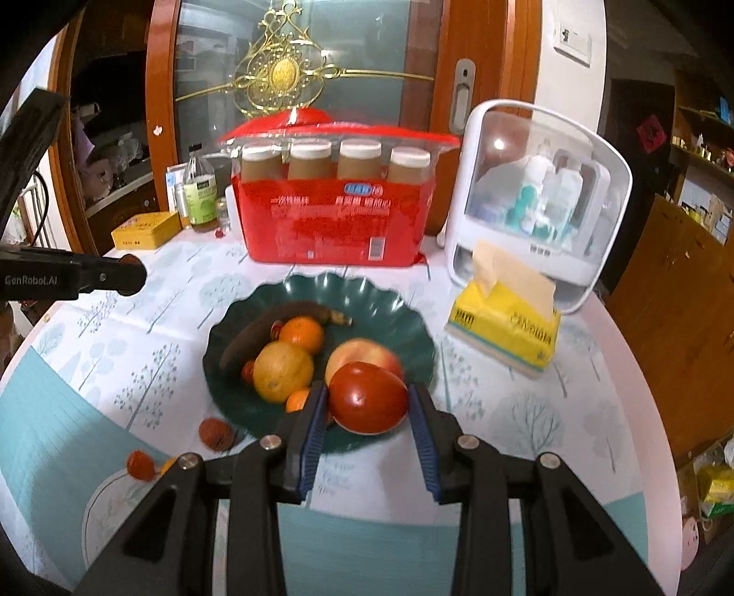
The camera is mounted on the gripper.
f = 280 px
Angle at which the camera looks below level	38 degrees
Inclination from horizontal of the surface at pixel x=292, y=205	85 degrees
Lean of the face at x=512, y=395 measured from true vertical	90 degrees
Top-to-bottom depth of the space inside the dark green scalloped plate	0.02 m
